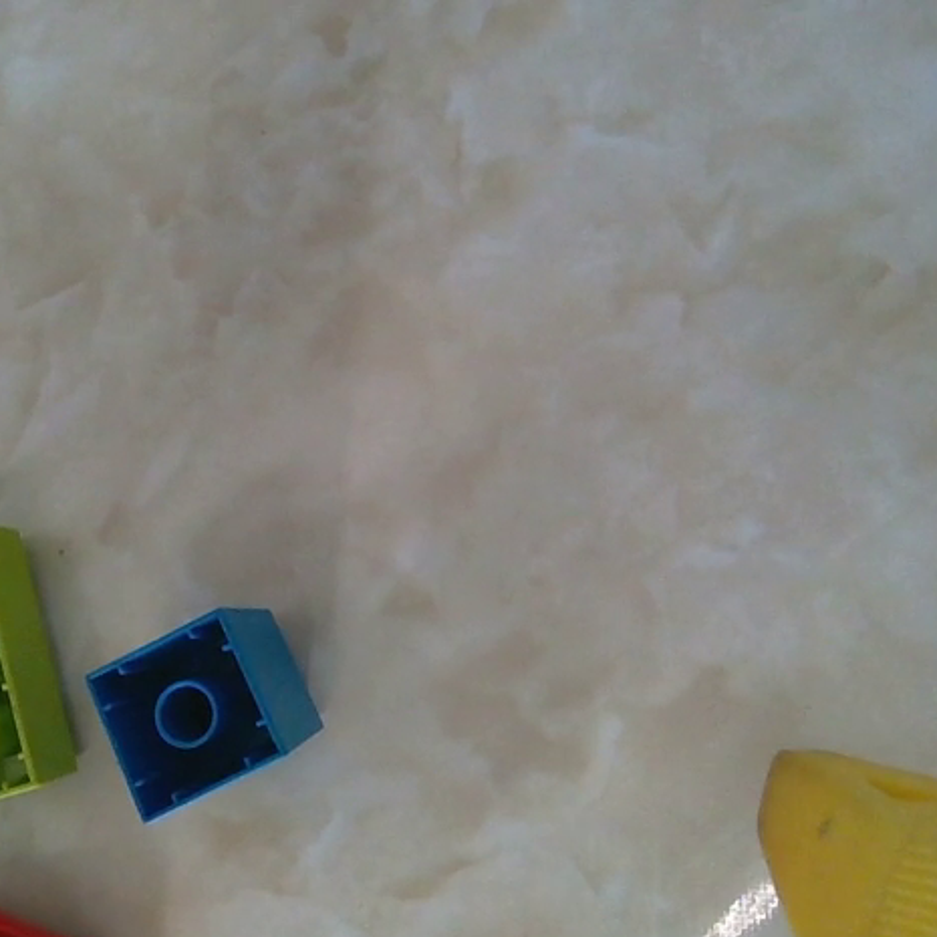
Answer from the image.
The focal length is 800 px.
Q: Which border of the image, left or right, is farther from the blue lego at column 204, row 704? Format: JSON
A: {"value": "right"}
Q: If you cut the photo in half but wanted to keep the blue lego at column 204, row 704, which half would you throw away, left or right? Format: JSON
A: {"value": "right"}
